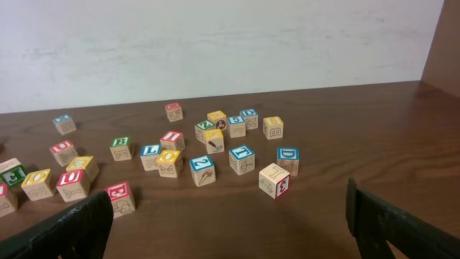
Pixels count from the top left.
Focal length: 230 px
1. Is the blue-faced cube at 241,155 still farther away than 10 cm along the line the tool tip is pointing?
Yes.
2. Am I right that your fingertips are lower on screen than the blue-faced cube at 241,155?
Yes.
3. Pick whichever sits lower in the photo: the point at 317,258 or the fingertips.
The point at 317,258.
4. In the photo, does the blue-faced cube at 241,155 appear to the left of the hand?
No.
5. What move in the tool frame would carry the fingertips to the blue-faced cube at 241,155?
Right 1.9 cm / down 10.9 cm / forward 22.8 cm.
